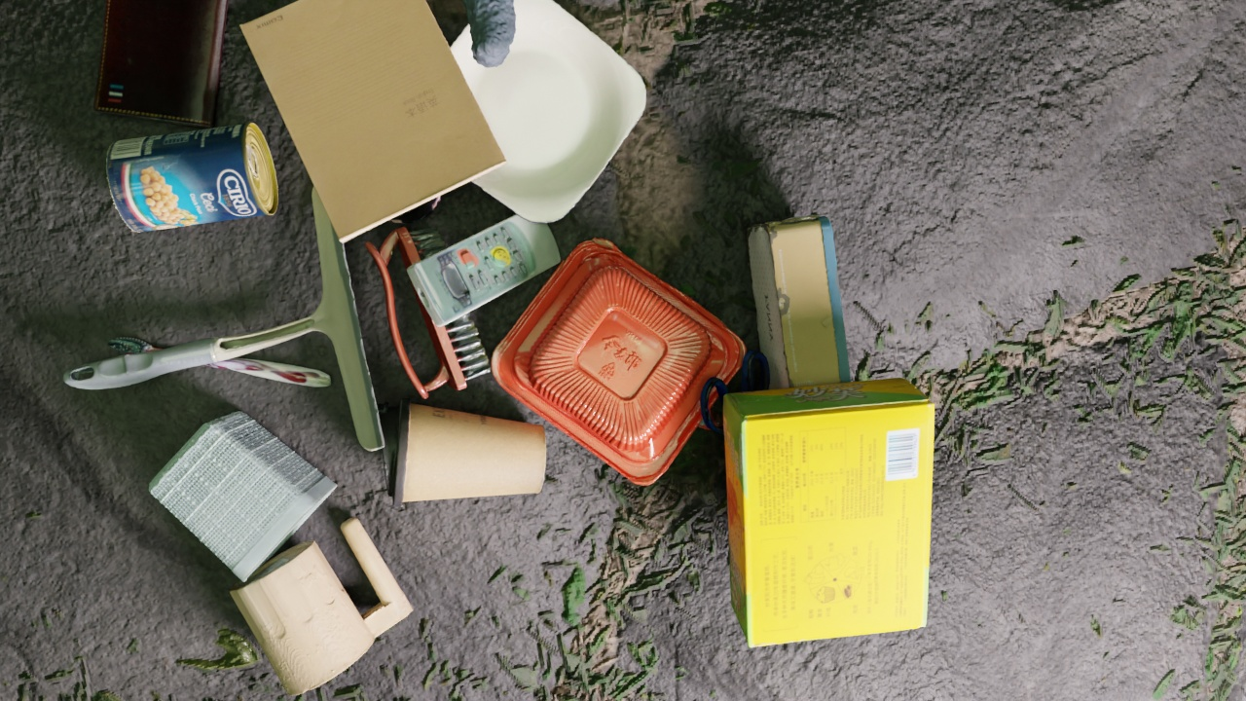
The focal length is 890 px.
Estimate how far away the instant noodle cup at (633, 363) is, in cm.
77.1
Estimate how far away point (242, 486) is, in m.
0.712
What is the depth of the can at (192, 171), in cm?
73.0
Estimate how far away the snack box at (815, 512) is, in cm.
74.9
